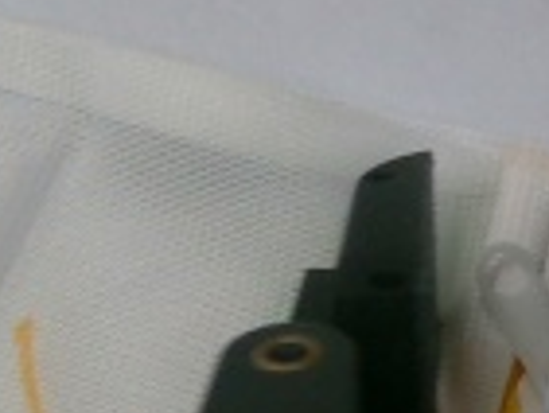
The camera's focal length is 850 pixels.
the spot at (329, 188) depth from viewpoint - 12 centimeters.
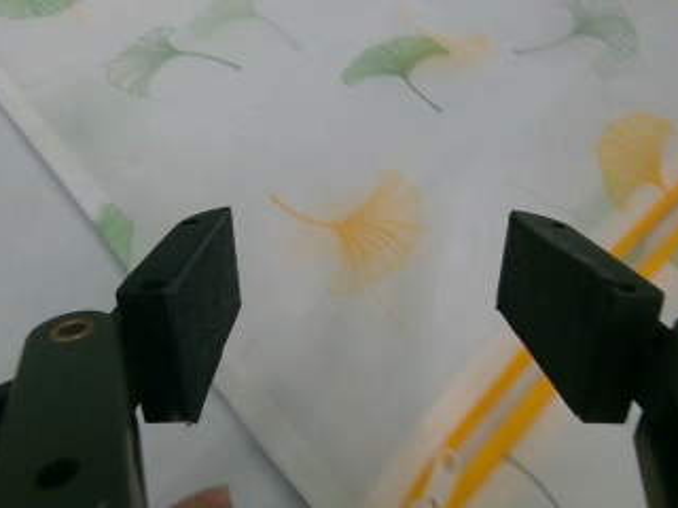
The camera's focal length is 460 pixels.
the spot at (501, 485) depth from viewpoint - 14 centimeters.
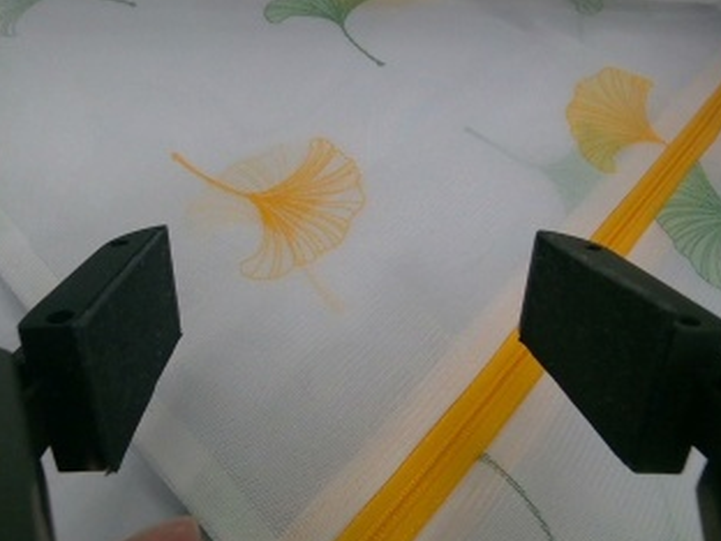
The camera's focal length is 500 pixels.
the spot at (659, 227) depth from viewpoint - 17 centimeters.
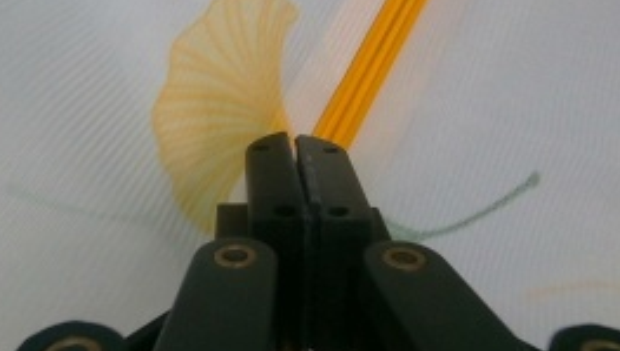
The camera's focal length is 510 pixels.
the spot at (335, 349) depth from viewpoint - 8 centimeters.
